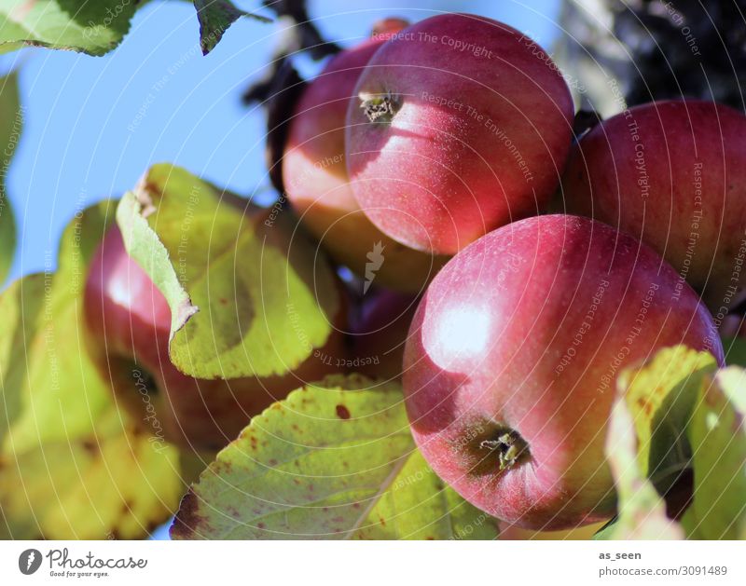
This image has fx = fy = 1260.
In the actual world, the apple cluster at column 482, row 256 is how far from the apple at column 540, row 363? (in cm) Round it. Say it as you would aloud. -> Three centimetres
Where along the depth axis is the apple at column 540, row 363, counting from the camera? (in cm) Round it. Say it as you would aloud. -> Twenty-six centimetres
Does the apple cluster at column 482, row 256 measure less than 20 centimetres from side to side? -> Yes
